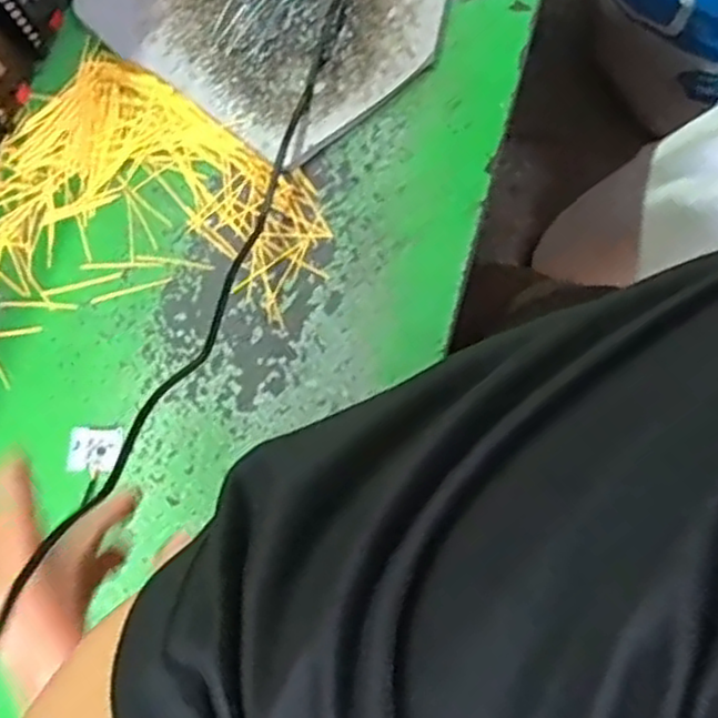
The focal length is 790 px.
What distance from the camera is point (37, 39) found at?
1.656 feet

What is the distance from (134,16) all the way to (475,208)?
0.277 metres

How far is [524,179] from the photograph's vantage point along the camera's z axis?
3.969 feet

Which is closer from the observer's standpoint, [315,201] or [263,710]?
[263,710]

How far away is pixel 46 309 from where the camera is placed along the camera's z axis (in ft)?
1.635

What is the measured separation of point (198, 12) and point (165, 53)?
0.037 metres

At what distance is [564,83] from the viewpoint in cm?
126.7

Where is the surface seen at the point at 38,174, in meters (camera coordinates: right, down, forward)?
(-0.218, -0.125, 0.515)

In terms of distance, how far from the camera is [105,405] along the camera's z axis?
18.99 inches

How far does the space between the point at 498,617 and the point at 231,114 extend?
0.436 metres

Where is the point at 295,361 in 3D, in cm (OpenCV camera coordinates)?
(-3.9, 0.0, 48.2)

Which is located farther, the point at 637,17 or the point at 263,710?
the point at 637,17

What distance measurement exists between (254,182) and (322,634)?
39.3 cm

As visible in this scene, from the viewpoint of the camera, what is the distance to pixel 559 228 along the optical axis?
0.963 meters

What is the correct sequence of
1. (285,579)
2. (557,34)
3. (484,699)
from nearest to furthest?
(484,699)
(285,579)
(557,34)

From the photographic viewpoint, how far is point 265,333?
19.15 inches

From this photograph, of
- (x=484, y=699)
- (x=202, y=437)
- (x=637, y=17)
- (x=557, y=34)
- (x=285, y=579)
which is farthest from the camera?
(x=557, y=34)

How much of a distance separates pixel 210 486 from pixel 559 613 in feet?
1.185

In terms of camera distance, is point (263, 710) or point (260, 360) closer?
point (263, 710)

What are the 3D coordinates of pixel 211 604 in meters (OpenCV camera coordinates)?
(-0.031, 0.050, 0.166)

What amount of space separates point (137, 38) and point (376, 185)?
0.204 m

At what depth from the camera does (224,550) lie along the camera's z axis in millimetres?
172

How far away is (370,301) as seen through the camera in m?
0.488
